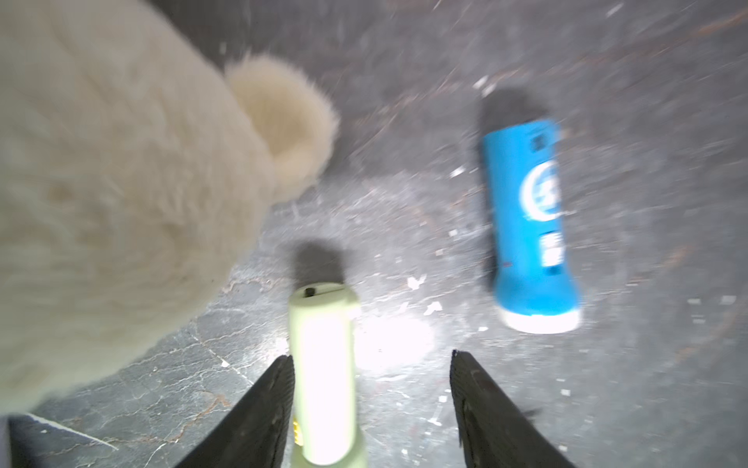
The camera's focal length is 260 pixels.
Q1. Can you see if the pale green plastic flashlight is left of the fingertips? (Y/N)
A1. Y

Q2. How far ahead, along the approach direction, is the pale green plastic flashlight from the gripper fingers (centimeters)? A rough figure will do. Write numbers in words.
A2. four centimetres

